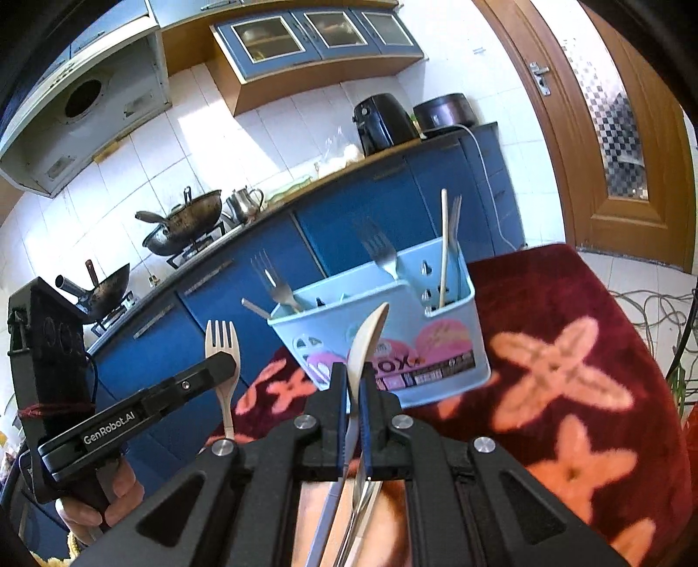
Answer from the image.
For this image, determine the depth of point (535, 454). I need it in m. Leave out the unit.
0.144
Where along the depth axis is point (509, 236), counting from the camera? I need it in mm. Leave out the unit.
1260
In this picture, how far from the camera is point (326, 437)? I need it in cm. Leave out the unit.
7.3
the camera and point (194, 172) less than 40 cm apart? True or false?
false
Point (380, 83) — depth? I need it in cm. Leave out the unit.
123.0
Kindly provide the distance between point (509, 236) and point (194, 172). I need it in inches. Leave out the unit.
63.5
